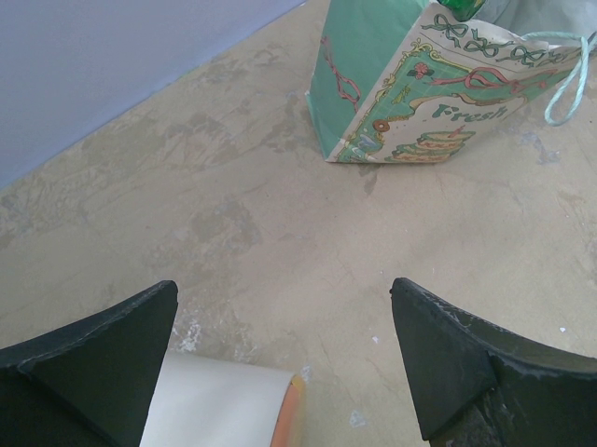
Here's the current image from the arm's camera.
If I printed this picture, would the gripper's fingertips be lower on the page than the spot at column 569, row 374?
no
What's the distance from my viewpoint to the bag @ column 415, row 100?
approx. 35 cm
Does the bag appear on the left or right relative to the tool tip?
right
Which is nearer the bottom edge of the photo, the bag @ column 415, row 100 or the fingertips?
the fingertips
